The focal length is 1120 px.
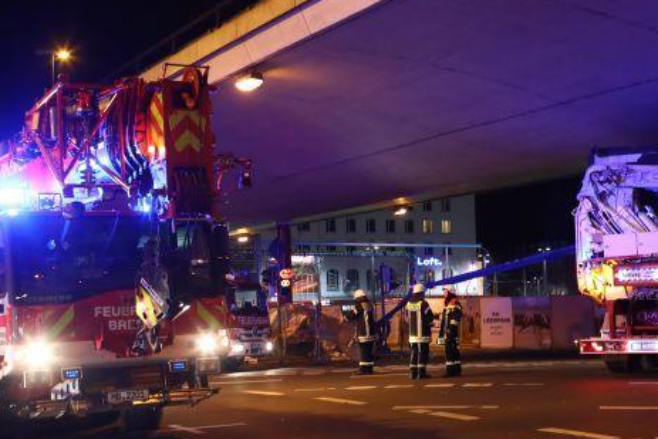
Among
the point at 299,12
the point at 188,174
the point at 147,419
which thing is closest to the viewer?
the point at 188,174

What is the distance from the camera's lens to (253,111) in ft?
96.8

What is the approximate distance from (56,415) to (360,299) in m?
14.3

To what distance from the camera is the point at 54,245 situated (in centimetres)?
1213

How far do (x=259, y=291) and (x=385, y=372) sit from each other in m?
7.31

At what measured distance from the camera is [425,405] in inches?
642

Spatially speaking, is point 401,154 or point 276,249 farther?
point 276,249

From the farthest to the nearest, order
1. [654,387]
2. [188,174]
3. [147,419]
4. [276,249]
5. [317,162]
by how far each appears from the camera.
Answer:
1. [276,249]
2. [317,162]
3. [654,387]
4. [147,419]
5. [188,174]

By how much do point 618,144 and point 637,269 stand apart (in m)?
10.8

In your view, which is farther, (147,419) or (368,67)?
(368,67)

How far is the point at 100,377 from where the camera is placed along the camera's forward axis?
11.9 m

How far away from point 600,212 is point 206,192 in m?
11.5

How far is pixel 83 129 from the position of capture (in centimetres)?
1410

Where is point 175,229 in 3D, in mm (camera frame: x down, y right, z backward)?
(108, -1618, -12074)

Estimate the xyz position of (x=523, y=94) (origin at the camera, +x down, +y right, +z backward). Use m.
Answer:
(-2.93, 4.55, -25.89)

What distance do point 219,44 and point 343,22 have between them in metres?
4.68

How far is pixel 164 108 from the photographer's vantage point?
40.4 feet

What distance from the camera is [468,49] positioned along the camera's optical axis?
22.5 m

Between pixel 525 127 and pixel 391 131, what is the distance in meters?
3.84

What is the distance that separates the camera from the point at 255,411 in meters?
16.5

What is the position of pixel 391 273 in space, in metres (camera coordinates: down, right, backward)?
(1.67, 1.94, -34.52)

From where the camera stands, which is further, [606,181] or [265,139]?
[265,139]

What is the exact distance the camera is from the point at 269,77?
85.1 feet
